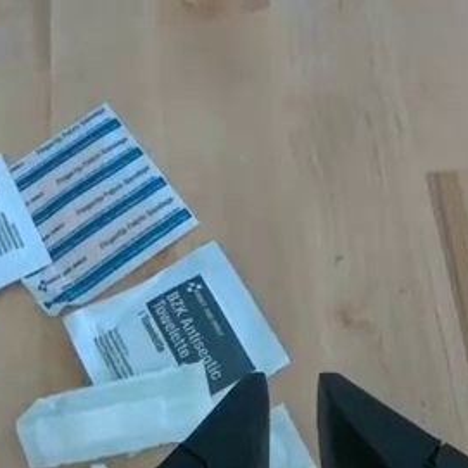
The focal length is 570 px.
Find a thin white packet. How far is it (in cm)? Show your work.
Pixel: (128, 415)
Endpoints: (20, 438), (209, 398)
Size in the image = sqrt((209 - 20)^2 + (438 - 398)^2) = 193 px
Physical size ≈ 5.9 cm
Depth = focal length * physical size / size in the image = 570 * 5.9 / 193 = 17.4 cm
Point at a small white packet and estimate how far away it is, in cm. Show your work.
Pixel: (187, 318)
Endpoints: (96, 383), (253, 302)
Size in the image = sqrt((253 - 96)^2 + (383 - 302)^2) = 177 px
Physical size ≈ 5.5 cm
Depth = focal length * physical size / size in the image = 570 * 5.5 / 177 = 17.7 cm
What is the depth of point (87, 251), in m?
0.190
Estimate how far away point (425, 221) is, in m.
0.185
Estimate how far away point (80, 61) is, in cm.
21.5
